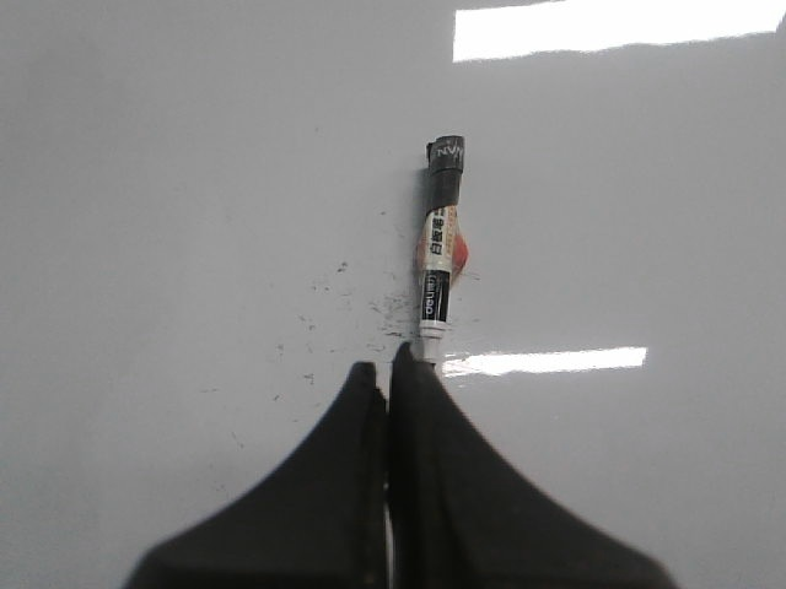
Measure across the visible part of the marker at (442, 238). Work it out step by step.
Real span: about 11.5 cm
Opposite edges: (442, 136), (442, 336)
Apparent span = 336 - 136 = 200 px
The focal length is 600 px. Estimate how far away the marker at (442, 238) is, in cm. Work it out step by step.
Depth = focal length * real span / apparent span = 600 * 11.5 / 200 = 34.5 cm
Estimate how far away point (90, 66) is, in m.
0.389
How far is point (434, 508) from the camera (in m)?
0.073
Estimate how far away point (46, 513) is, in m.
0.331
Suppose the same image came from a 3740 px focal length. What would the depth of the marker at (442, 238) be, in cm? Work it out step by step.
Depth = focal length * real span / apparent span = 3740 * 11.5 / 200 = 215.1 cm
